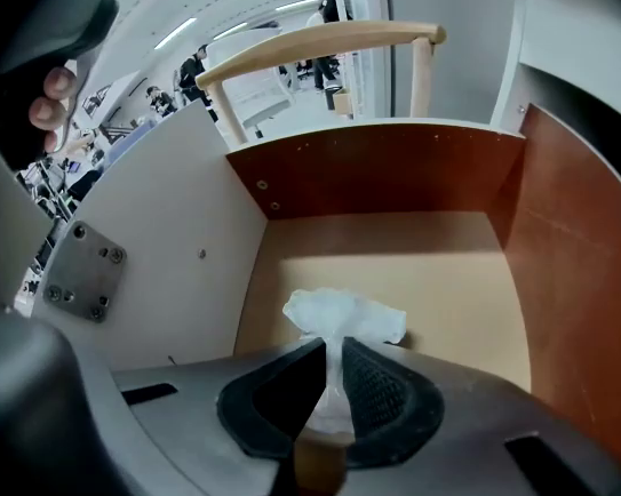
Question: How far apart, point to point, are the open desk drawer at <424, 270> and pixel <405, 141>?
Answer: Roughly 0.113m in a straight line.

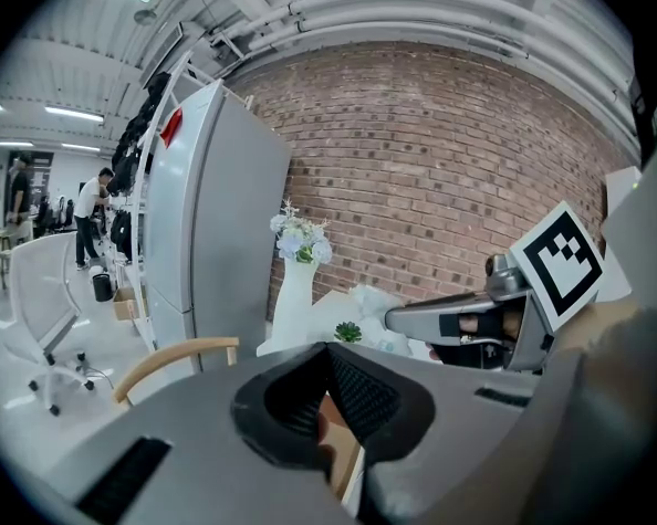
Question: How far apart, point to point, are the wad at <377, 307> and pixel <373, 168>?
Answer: Roughly 0.847m in a straight line.

